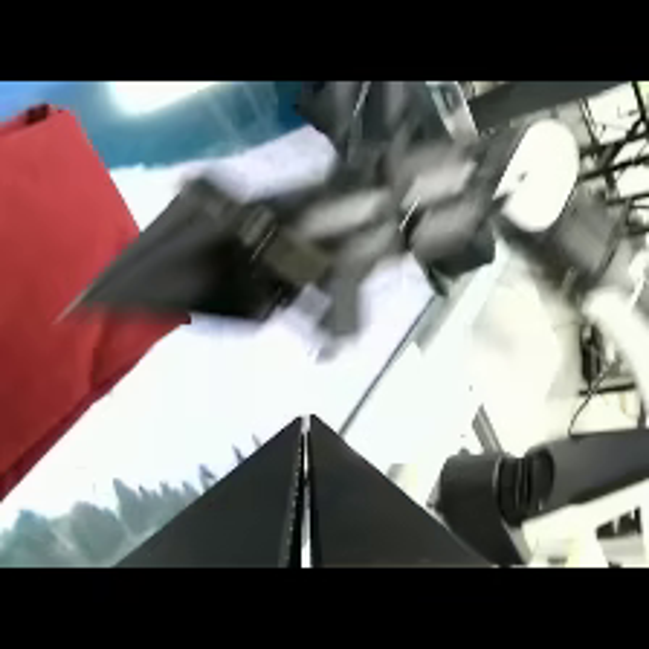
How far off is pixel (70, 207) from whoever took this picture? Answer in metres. 0.512 m.
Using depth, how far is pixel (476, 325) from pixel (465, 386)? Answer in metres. Just about 0.107 m.
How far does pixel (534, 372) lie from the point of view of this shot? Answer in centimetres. Roughly 112.7 cm from the viewpoint.
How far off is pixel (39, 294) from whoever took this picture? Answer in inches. 18.9 in or so.
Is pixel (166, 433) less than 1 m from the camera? Yes
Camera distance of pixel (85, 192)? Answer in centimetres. 52.2 cm from the camera.
